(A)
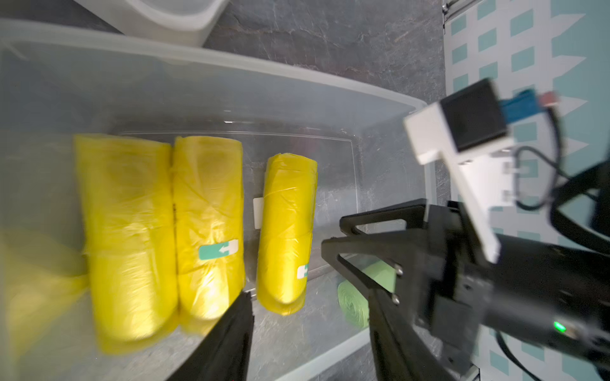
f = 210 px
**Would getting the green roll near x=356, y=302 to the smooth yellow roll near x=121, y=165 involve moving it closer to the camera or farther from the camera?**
closer

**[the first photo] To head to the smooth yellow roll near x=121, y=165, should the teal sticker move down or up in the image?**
up

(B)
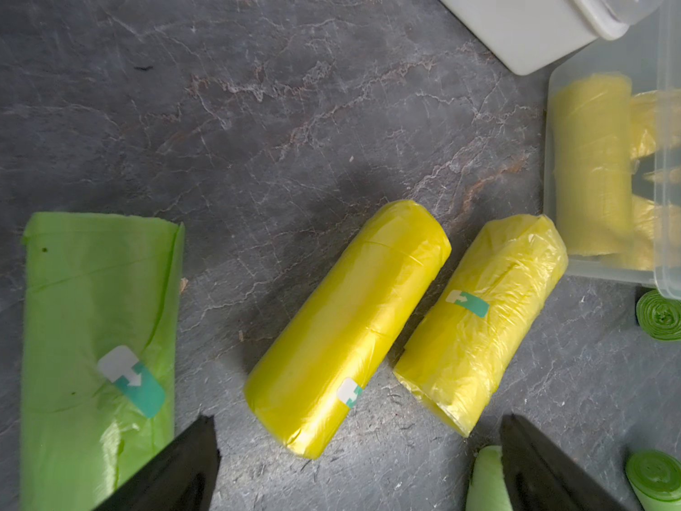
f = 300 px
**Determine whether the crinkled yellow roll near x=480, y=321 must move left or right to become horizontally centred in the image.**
left

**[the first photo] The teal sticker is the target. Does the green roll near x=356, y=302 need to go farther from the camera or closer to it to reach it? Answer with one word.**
closer

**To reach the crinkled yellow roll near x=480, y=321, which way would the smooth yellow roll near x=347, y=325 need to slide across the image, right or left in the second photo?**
right

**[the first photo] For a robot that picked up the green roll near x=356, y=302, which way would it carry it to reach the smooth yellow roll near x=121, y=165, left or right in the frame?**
left

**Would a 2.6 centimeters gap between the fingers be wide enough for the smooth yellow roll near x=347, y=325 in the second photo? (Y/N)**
N

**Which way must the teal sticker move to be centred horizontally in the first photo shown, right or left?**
right

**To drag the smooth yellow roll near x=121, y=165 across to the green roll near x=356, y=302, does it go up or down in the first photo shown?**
down

